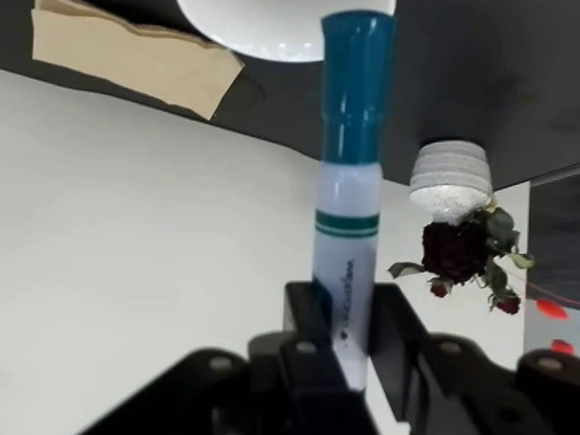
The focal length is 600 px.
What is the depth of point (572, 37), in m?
0.40
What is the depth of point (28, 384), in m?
0.63
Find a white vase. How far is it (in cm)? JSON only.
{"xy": [450, 186], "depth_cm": 56.9}
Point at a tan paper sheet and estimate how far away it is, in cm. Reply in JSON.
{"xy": [156, 60], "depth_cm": 49.7}
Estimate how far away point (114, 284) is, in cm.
65.6
